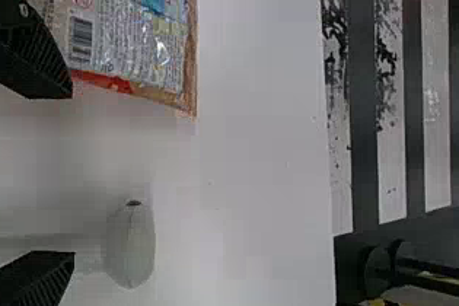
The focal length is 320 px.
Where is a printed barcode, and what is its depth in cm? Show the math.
Position in the image: (80, 54)
Opposite edges: (81, 19), (81, 61)
Apparent size = 61 − 19 = 42 px
True size ≈ 3.1 cm
Distance = focal length × true size ÷ apparent size = 320 × 3.1 ÷ 42 = 23.6 cm
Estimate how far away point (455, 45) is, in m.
2.838
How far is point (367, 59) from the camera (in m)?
2.002
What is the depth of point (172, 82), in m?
0.293
